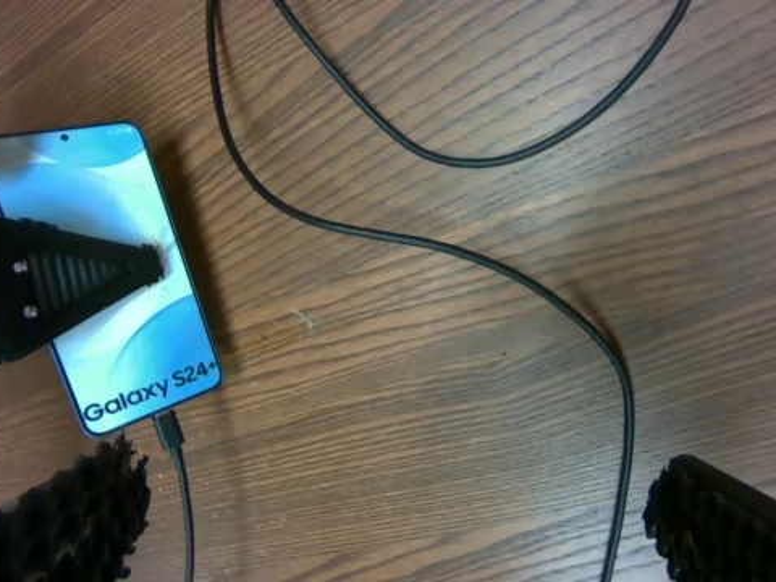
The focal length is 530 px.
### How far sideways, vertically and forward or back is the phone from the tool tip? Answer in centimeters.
Left by 17.5 cm, up by 1.2 cm and forward by 19.3 cm.

